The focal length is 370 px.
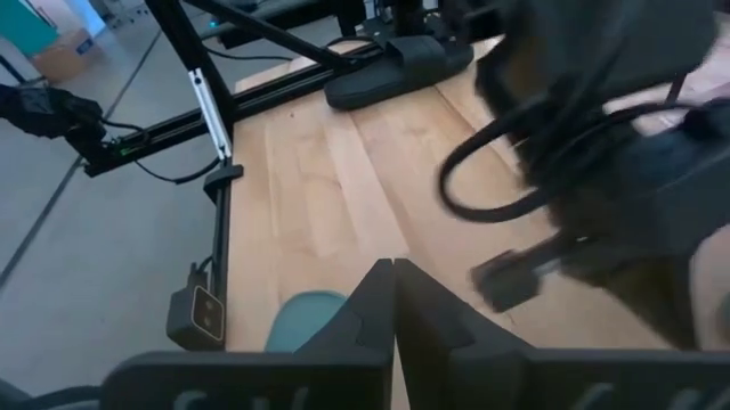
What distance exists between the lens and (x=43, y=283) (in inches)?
74.15

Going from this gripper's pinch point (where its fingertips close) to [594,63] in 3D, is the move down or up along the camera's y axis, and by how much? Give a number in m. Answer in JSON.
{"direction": "up", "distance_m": 0.074}

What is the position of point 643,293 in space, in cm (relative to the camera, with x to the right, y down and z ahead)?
(16.6, 5.1, 21.7)

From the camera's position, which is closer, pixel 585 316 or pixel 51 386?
pixel 585 316

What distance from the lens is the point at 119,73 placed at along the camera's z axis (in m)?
4.048

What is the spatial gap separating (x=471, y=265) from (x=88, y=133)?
671 millimetres

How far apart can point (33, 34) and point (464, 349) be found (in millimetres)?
5905

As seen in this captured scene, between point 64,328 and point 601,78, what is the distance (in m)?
2.115

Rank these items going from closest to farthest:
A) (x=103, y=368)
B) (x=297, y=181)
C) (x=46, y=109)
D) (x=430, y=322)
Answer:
(x=430, y=322), (x=297, y=181), (x=46, y=109), (x=103, y=368)

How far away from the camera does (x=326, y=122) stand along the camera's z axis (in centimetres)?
58.0

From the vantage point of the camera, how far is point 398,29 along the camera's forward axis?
2.148 ft

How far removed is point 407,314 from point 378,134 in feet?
1.492

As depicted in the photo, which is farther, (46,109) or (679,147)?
(46,109)

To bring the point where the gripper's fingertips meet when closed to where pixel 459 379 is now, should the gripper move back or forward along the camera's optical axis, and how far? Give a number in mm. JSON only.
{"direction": "back", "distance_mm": 54}

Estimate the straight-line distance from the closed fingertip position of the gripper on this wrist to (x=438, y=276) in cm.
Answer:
24.2

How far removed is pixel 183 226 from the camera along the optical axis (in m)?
1.880

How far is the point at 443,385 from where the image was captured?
62 mm

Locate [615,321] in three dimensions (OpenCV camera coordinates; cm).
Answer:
(18.7, 8.5, 27.1)

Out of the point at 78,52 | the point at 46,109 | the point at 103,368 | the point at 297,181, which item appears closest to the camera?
the point at 297,181

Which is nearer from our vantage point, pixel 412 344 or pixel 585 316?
pixel 412 344

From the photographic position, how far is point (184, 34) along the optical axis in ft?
1.831

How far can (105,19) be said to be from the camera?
5643 millimetres

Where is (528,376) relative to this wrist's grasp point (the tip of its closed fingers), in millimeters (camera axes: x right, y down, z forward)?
(6, -1, -72)

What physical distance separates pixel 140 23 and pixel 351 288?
6596mm

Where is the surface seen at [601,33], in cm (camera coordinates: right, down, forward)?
(9.1, -6.6, 14.0)

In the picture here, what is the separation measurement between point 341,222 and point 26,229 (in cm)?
282.6

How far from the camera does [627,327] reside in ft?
0.873
